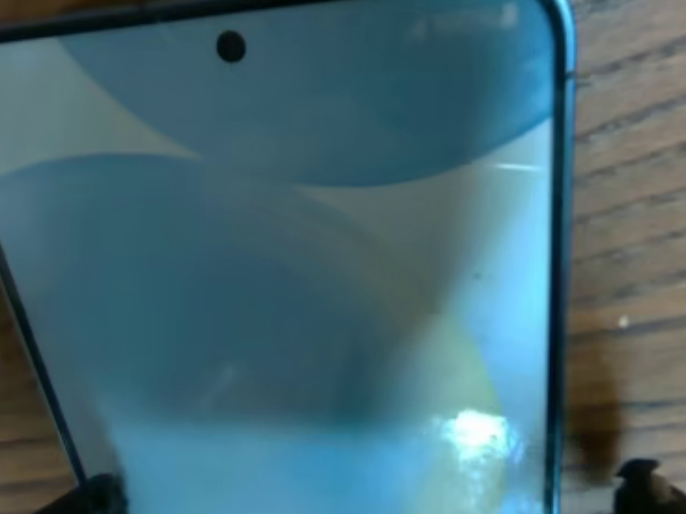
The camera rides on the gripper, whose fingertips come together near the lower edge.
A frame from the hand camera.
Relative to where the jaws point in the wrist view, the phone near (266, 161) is 5.4 centimetres up.
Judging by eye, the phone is 7.3 centimetres from the camera.
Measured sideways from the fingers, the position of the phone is 1.0 centimetres to the left.
